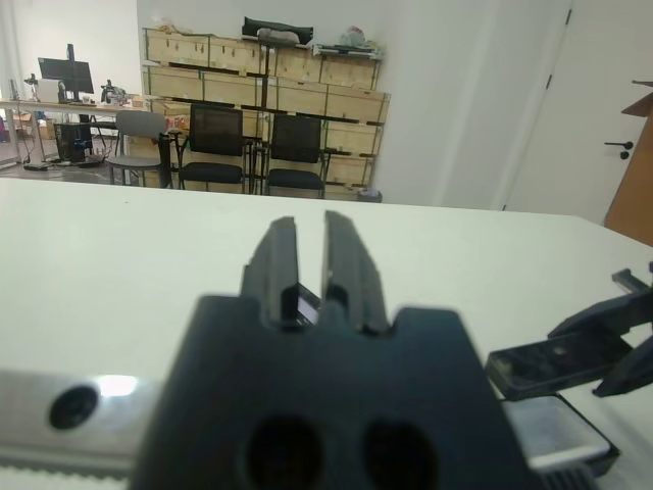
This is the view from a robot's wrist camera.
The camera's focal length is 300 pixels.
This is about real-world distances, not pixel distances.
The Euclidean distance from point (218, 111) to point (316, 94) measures 85 centimeters.
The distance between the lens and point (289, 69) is 254 centimeters.
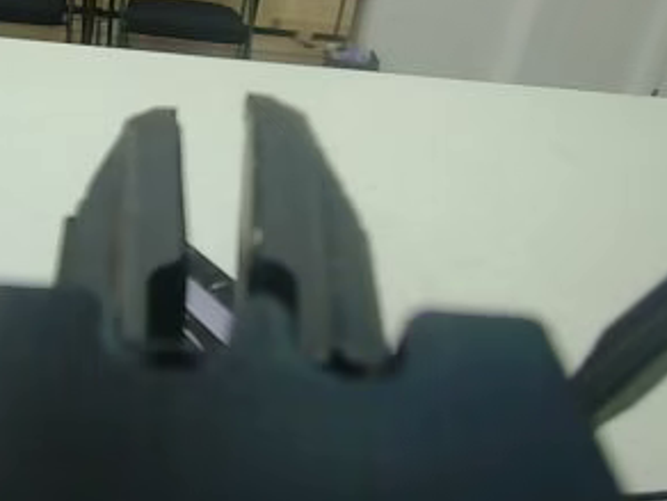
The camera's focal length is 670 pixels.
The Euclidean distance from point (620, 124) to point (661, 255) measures 28 centimeters.
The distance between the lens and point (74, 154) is 39 centimeters.
